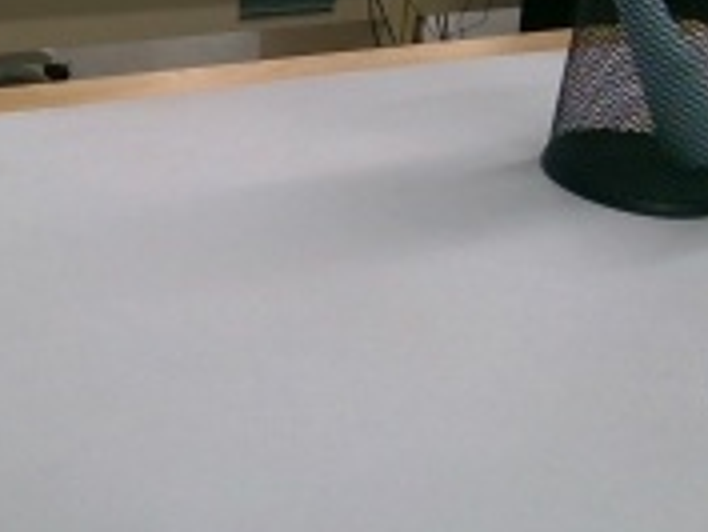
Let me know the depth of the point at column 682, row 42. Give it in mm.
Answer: That's 345 mm.
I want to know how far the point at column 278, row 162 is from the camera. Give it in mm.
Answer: The point at column 278, row 162 sits about 390 mm away.
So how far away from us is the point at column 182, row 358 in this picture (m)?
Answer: Around 0.259 m.
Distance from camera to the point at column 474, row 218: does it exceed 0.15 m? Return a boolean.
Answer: True
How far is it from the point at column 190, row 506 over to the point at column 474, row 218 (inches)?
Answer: 7.6 in
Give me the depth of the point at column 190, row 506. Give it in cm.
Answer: Around 21.0 cm.
